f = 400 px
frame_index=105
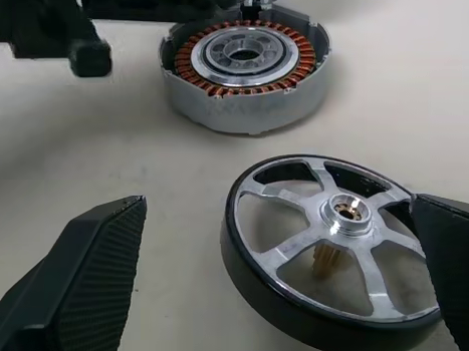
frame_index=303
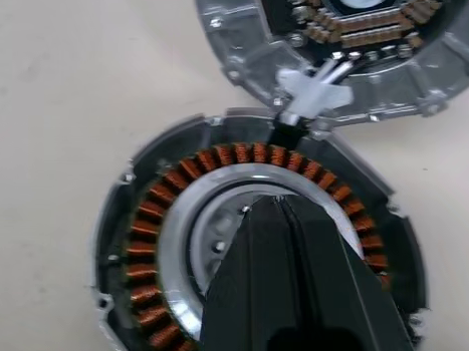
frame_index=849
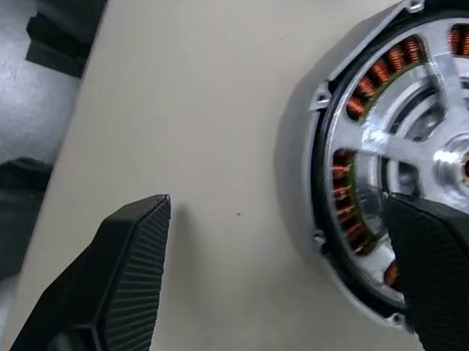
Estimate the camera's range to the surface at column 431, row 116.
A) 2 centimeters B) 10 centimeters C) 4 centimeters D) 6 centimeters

B

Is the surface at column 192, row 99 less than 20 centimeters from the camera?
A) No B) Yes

B

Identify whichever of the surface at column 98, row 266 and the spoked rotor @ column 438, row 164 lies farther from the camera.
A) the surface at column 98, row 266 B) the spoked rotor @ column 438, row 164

B

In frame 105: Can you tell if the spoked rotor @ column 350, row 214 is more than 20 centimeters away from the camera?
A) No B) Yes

A

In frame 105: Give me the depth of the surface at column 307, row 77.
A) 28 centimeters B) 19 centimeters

B

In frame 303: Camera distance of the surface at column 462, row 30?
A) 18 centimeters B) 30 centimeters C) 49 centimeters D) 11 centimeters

D

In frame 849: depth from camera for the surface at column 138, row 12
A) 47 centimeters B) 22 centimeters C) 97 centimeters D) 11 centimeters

D

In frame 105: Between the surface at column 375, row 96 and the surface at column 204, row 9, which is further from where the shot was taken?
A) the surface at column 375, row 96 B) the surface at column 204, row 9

A

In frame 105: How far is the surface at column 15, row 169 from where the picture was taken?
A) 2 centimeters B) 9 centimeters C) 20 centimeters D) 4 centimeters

C

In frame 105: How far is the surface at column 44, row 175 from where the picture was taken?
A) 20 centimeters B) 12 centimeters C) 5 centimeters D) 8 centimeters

A

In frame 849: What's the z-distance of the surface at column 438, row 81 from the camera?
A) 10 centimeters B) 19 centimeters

A

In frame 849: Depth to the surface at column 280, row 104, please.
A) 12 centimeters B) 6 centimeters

A

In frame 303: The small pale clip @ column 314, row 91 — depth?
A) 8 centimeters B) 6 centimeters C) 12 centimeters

C

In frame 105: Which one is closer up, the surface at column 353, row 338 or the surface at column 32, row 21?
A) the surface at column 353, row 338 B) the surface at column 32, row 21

A

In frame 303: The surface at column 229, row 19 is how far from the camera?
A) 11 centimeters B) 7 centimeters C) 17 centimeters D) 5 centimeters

A

